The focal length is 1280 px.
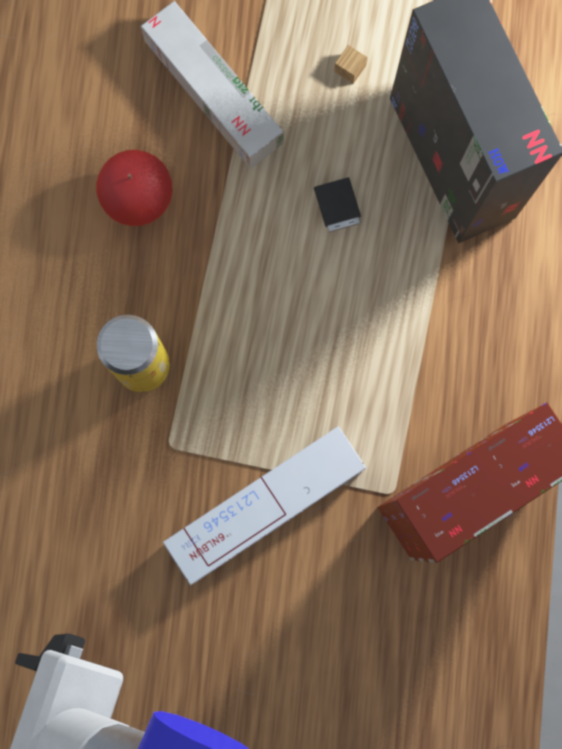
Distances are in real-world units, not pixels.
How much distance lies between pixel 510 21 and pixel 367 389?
40.2 cm

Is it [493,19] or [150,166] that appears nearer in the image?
[493,19]

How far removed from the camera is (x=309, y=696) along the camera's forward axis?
119.7 cm

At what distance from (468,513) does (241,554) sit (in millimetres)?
272

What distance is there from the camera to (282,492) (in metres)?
1.185

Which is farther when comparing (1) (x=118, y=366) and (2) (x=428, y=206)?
(2) (x=428, y=206)

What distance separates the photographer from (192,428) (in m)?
1.227

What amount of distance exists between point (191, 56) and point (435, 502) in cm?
50.7

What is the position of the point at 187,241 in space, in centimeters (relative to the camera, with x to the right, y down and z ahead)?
(-9.2, -13.1, 125.5)

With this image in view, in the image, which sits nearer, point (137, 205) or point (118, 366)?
point (118, 366)

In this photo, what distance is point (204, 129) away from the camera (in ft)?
4.166

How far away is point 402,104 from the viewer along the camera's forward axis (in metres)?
1.232

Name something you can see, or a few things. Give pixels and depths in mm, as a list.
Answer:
- can (133,352): 1104 mm

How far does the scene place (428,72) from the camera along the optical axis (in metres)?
1.093

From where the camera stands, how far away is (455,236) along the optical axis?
4.103 feet

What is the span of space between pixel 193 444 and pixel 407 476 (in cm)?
20.7

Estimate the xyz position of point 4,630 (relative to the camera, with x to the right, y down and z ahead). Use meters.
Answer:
(-0.261, 0.242, 1.204)

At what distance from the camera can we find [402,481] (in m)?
1.224
